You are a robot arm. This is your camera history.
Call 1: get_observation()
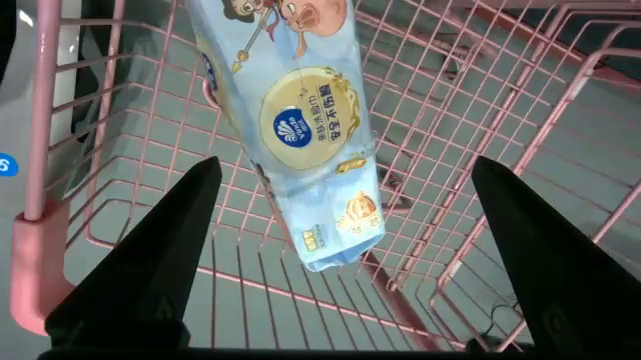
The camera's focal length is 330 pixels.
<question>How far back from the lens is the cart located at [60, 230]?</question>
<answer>around 189 millimeters</answer>
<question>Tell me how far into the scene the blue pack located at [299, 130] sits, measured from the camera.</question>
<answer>around 179 millimeters</answer>
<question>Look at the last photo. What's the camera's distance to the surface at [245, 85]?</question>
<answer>around 163 millimeters</answer>
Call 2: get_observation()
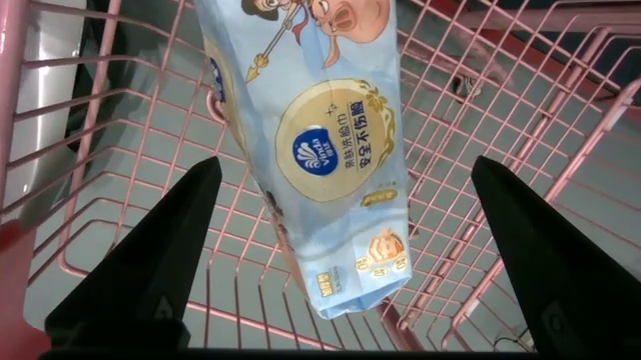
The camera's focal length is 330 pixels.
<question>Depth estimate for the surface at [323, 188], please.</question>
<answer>around 153 millimeters</answer>
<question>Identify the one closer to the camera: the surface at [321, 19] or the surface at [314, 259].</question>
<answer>the surface at [321, 19]</answer>
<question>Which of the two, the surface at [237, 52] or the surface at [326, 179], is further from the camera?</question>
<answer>the surface at [326, 179]</answer>
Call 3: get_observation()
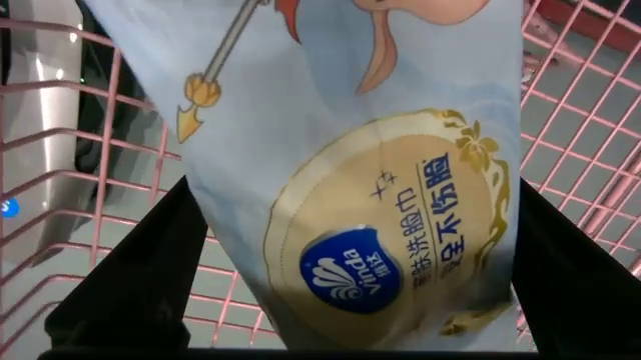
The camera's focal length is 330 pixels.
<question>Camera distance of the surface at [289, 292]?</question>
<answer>around 79 millimeters</answer>
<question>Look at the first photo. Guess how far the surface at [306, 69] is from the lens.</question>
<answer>around 167 millimeters</answer>
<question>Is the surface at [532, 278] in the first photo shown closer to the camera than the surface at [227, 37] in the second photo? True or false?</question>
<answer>true</answer>
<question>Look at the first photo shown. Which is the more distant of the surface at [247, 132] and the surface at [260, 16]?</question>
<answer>the surface at [247, 132]</answer>
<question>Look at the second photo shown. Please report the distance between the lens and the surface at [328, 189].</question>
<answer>around 154 millimeters</answer>
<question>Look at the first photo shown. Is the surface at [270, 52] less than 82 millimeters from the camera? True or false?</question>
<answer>false</answer>
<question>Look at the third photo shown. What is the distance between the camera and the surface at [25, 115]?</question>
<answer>around 512 millimeters</answer>
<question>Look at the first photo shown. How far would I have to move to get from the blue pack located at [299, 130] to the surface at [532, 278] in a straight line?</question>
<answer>around 125 millimeters</answer>
